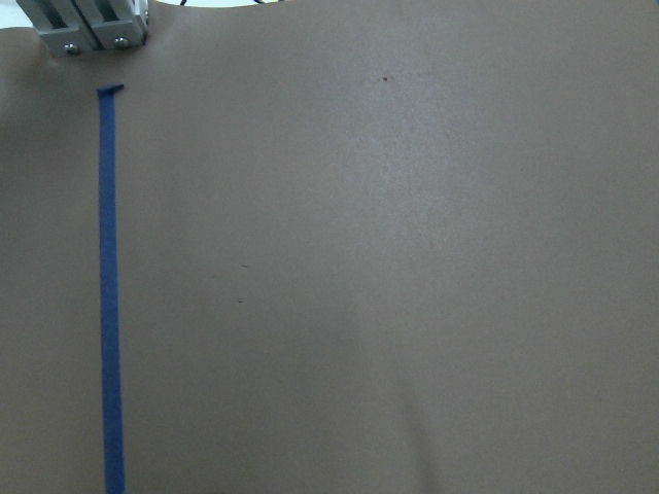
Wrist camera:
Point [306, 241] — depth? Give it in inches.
11.2in
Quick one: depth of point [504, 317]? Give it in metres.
0.272m
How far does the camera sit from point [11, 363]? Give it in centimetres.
26.1cm
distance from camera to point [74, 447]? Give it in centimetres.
24.8cm
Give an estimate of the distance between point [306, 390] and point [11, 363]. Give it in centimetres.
16.3cm
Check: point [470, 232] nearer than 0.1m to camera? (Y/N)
N
